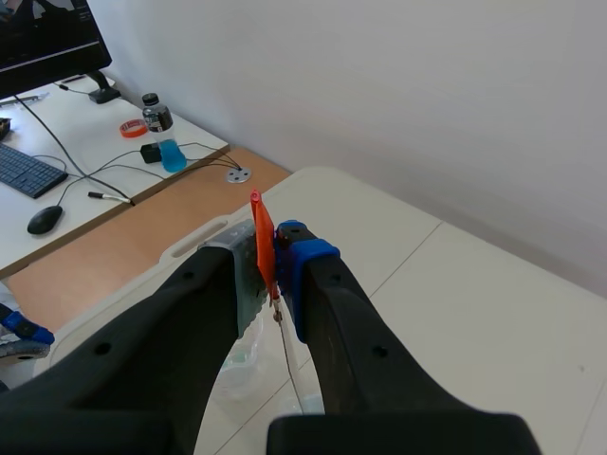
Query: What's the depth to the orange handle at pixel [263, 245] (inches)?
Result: Estimated at 4.4 in.
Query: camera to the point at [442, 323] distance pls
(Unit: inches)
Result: Approximately 18.2 in.
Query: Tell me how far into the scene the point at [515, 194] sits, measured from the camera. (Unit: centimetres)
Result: That's 62.8 cm.
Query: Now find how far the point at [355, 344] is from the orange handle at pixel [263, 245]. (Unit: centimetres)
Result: The distance is about 5.2 cm.
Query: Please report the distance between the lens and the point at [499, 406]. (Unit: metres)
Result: Looks like 0.391 m.
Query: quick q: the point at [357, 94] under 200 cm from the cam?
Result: Yes.
